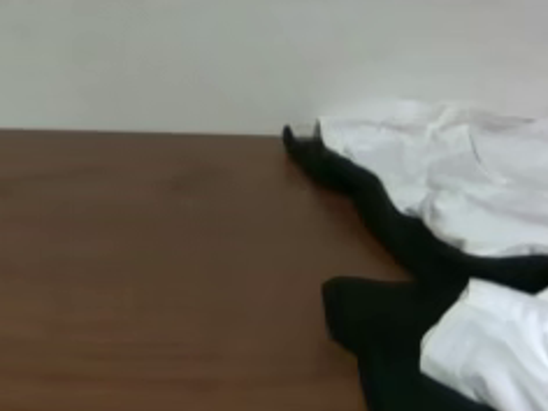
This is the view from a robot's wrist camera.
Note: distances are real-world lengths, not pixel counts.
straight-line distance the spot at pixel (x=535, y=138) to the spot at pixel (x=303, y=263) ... 9.0 inches
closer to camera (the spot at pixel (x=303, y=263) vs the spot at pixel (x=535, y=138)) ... The spot at pixel (x=303, y=263)
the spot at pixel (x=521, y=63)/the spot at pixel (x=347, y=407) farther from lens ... The spot at pixel (x=521, y=63)
